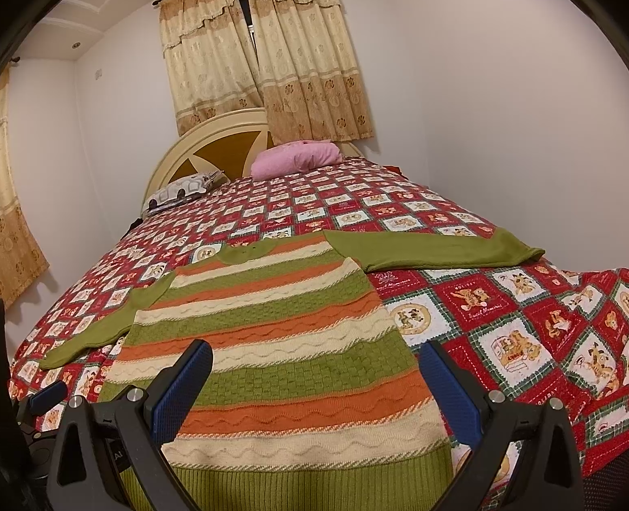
Along the camera's depth axis, how much farther is pixel (367, 163) than pixel (414, 193)?
=> Around 2.1 feet deeper.
how far away is pixel (375, 414) from pixel (309, 121)
=> It's about 6.2 feet.
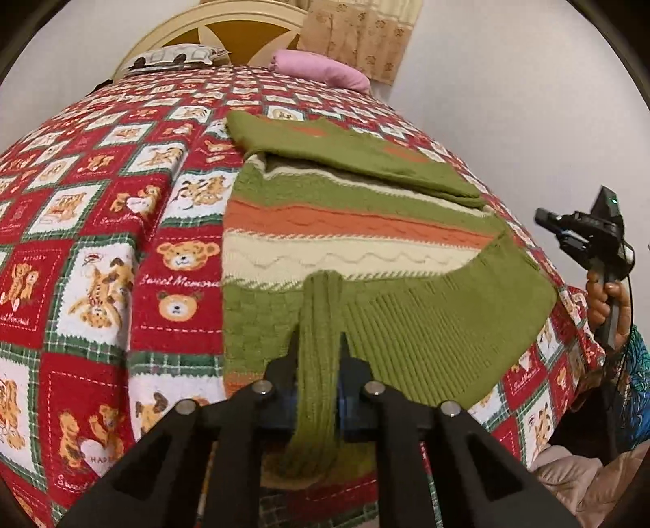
how far away is pixel (432, 347) from pixel (166, 270)
=> It's about 0.6 feet.
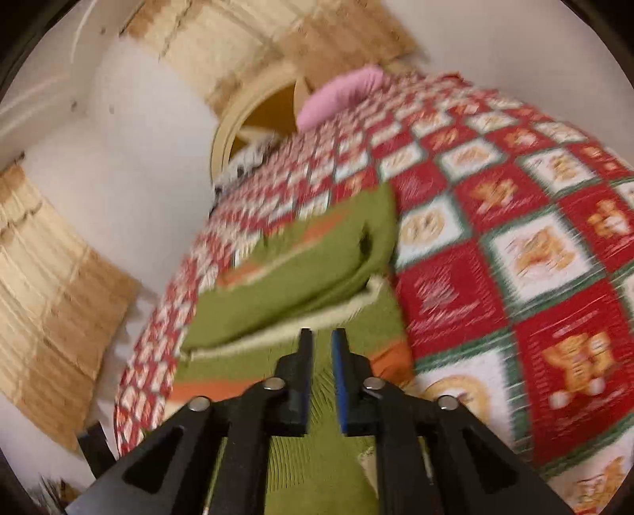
how far away is pixel (204, 263) from pixel (468, 252)
=> It's about 2.5 feet.
